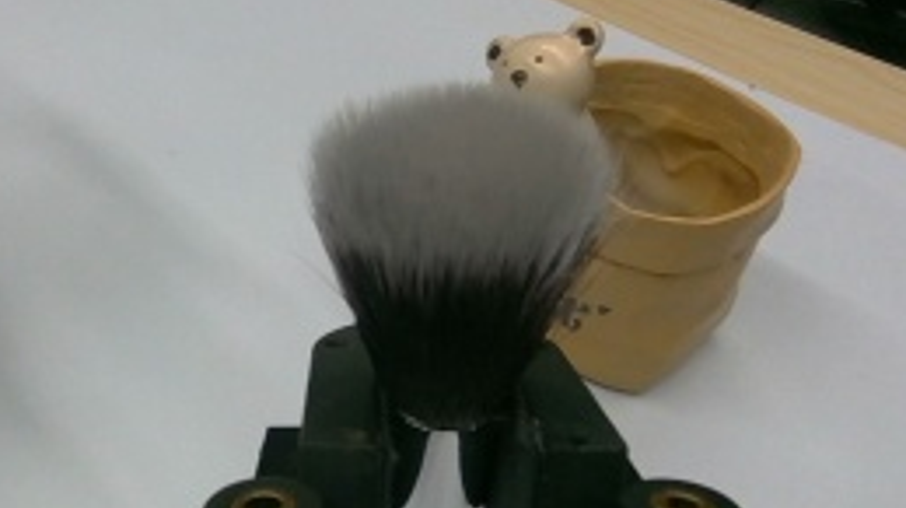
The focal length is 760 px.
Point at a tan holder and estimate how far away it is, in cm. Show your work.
Location: (704, 145)
Edges: (647, 387), (704, 77)
Apparent span = sqrt((704 - 647)^2 + (387 - 77)^2) = 315 px
True span: about 9.5 cm
Depth = focal length * true span / apparent span = 760 * 9.5 / 315 = 22.9 cm
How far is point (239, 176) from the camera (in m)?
0.328
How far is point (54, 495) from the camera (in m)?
0.233
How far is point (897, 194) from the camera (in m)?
0.300
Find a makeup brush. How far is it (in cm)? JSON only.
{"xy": [463, 173], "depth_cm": 7.7}
